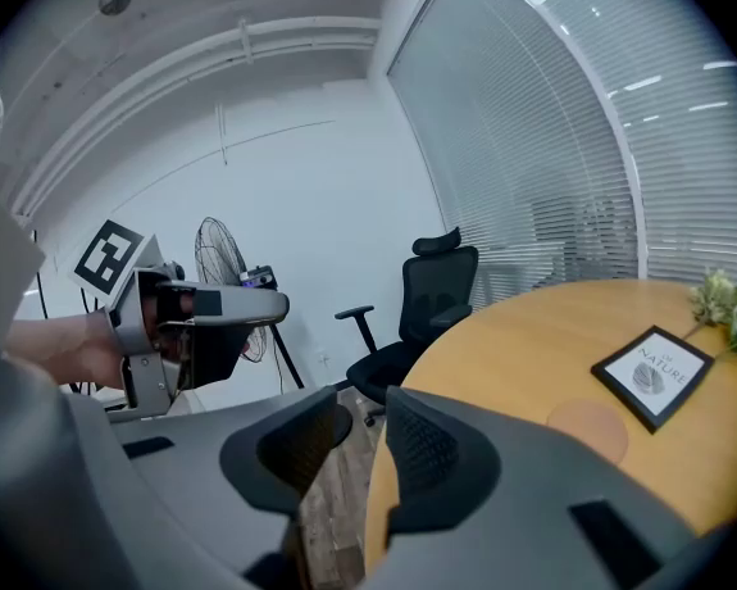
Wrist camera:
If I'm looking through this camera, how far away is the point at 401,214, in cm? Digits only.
133.2

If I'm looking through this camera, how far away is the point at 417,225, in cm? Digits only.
134.1

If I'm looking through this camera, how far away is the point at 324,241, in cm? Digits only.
128.8

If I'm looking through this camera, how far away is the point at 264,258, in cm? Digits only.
121.2

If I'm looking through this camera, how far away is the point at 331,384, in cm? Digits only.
147.1

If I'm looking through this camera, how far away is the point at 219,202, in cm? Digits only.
107.4

